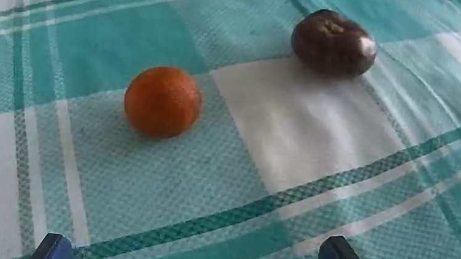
The breadth of the small orange seen at column 161, row 102 is about 1.3 inches.
